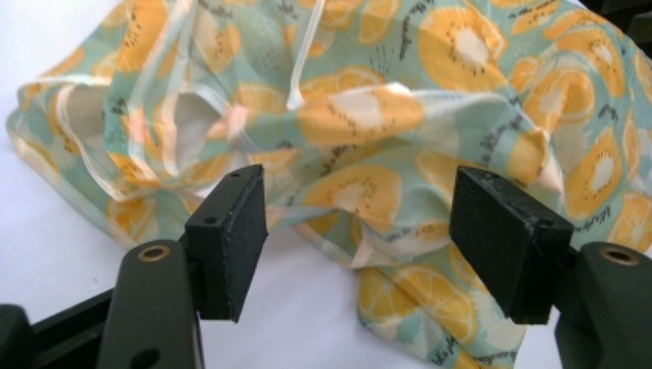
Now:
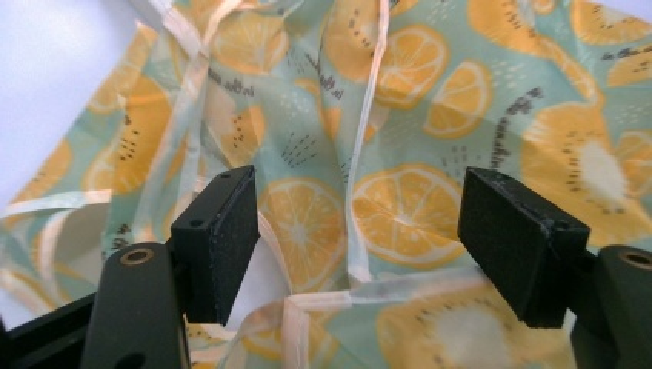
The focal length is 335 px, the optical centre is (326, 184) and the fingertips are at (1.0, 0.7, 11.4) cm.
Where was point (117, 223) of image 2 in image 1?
[117, 96]
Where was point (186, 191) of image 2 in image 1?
[173, 89]
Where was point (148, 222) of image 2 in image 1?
[140, 104]
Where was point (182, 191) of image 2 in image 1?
[170, 88]
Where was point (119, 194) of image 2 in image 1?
[120, 71]
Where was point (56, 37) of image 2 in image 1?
out of view
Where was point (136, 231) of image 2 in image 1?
[130, 108]
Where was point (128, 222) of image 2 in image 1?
[125, 98]
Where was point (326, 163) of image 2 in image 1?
[286, 74]
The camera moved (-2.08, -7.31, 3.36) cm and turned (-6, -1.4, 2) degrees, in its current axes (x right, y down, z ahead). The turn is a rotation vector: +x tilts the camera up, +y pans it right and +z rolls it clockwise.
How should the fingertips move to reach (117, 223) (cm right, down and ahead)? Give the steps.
In image 1: (117, 96)
Lens distortion: small
Corrected for the turn = (117, 96) rotated by (6, 1.4, -2) degrees = (118, 66)
Parallax in y = 66 - 223 = -157 px
Pixels from centre = 66 - 184 = -118 px
Depth = (focal length · move down - pixels from centre · move ahead) / parallax = (335 · (-7.31) - (-118) · 3.36) / (-157) = (-2448.85 - (-396.48)) / (-157) = -2052.37 / (-157) = 13.1 cm
Right of the camera = (x - centre x) · depth / focal length = (117 - 326) · 13.1 / 335 = -8.2 cm
Down from the camera = (y - centre y) · depth / focal length = (223 - 184) · 13.1 / 335 = 1.5 cm
From the fingertips = (right, down, depth) - fingertips = (-8.2, 1.5, 13.1) - (1.0, 0.7, 11.4) = (-9.2, 0.8, 1.7) cm
Would the fingertips close on that exact spot? no
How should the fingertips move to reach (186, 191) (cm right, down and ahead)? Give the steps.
In image 1: (173, 89)
Lens distortion: small
Corrected for the turn = (173, 89) rotated by (6, 1.4, -2) degrees = (174, 57)
Parallax in y = 57 - 191 = -134 px
Pixels from centre = 57 - 184 = -127 px
Depth = (focal length · move down - pixels from centre · move ahead) / parallax = (335 · (-7.31) - (-127) · 3.36) / (-134) = (-2448.85 - (-426.72)) / (-134) = -2022.13 / (-134) = 15.1 cm
Right of the camera = (x - centre x) · depth / focal length = (186 - 326) · 15.1 / 335 = -6.3 cm
Down from the camera = (y - centre y) · depth / focal length = (191 - 184) · 15.1 / 335 = 0.3 cm
From the fingertips = (right, down, depth) - fingertips = (-6.3, 0.3, 15.1) - (1.0, 0.7, 11.4) = (-7.3, -0.4, 3.7) cm
Would the fingertips close on that exact spot? no
